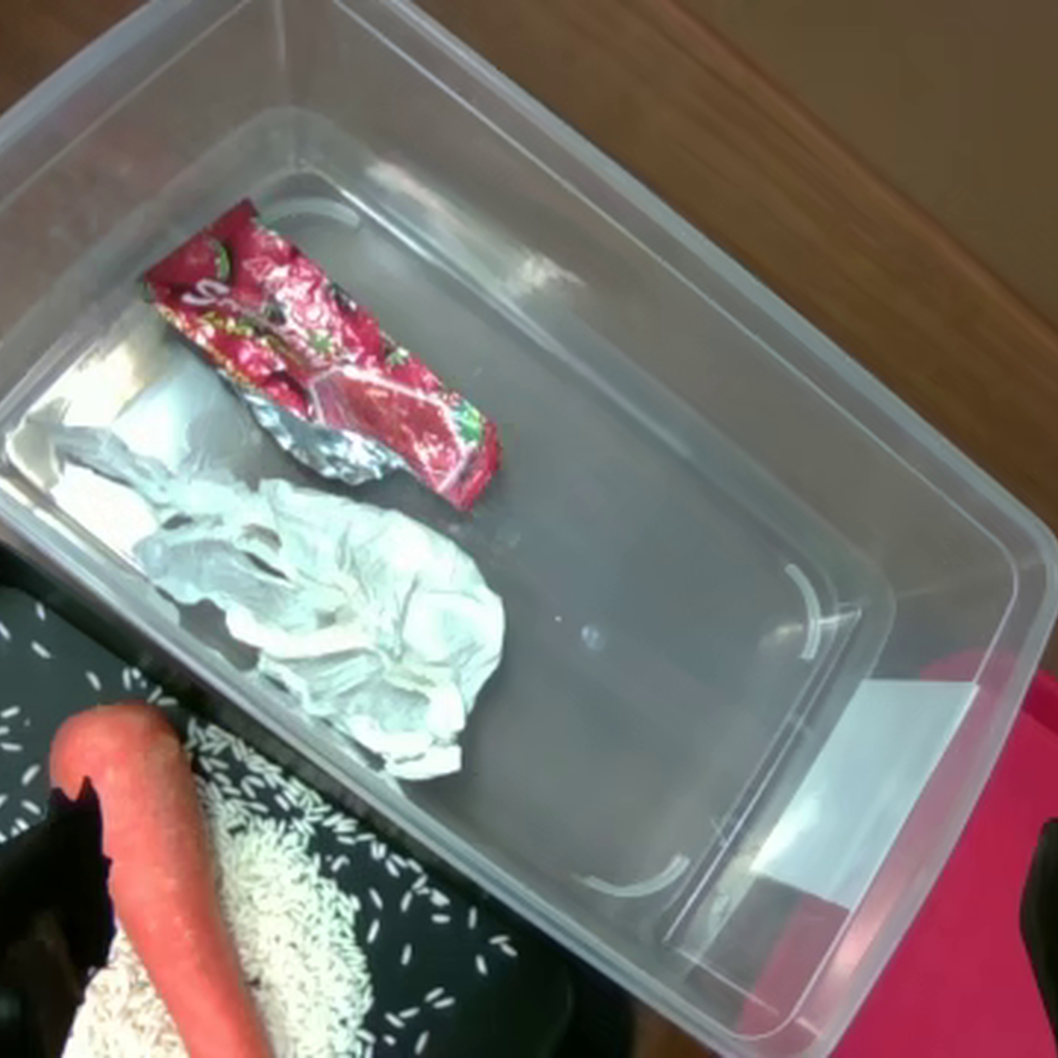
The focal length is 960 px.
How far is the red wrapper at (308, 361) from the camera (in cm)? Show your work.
Physical span ≈ 13.8 cm
Endpoints: (184, 248), (469, 507)
Span in pixels = √((469 − 184)² + (507 − 248)²) = 385 px
Distance = focal length × physical span ÷ span in pixels = 960 × 13.8 ÷ 385 = 34.4 cm
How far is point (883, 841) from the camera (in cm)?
27.9
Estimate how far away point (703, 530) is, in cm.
38.1
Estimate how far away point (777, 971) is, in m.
0.28
